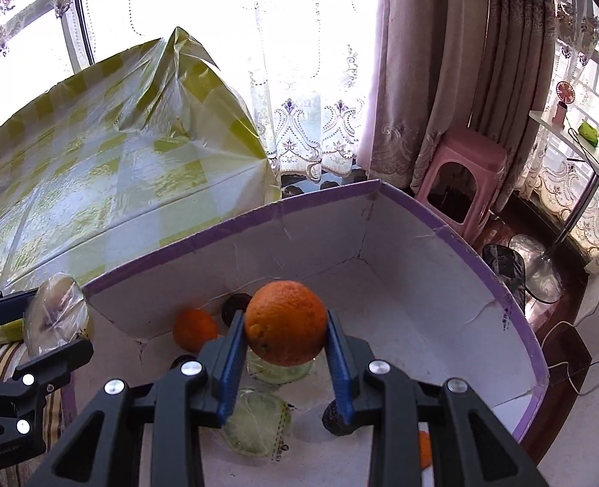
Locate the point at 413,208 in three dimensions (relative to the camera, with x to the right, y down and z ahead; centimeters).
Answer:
(10.4, -3.2, 22.4)

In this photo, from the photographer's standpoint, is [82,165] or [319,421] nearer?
[319,421]

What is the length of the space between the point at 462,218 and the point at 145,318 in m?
1.32

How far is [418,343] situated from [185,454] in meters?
0.26

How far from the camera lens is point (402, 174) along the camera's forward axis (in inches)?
42.15

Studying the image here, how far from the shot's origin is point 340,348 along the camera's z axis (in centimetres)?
8.9

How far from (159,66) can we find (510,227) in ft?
5.54

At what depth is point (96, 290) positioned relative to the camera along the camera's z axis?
0.17 metres

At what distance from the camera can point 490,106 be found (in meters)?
0.92

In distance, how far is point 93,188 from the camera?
0.873 ft

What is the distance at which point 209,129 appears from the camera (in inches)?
11.12

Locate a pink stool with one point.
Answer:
[466, 177]

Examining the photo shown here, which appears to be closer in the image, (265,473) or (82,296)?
(82,296)

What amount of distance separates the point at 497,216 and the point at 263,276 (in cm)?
154.2

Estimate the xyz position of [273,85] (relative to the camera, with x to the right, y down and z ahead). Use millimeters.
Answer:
(-83, -552, 804)

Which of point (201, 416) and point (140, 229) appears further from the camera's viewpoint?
point (140, 229)

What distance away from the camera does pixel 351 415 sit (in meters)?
0.06

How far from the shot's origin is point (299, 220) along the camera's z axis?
0.24 m
